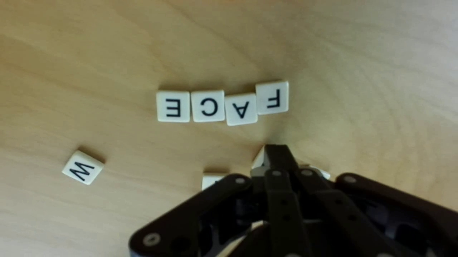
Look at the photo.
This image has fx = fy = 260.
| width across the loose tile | 2 cm. |
